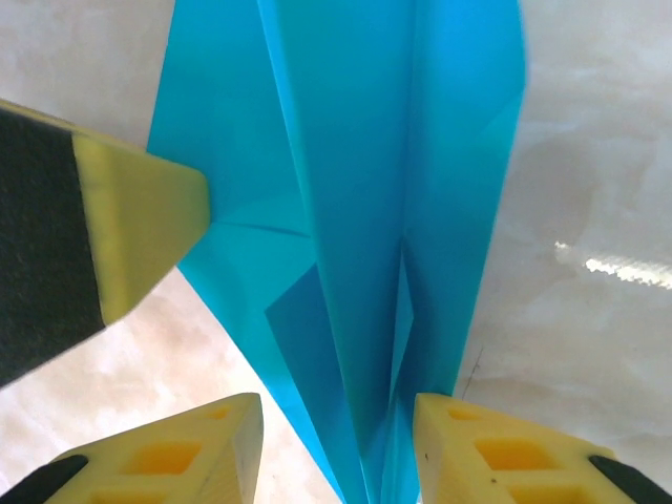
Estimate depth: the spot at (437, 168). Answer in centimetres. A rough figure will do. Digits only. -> 11
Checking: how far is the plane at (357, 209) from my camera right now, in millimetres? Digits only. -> 102
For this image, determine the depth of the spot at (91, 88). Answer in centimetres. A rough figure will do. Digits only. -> 14
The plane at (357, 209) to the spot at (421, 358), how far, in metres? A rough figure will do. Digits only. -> 0.04
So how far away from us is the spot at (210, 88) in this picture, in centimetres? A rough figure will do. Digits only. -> 13
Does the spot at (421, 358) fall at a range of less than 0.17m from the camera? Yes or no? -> Yes.
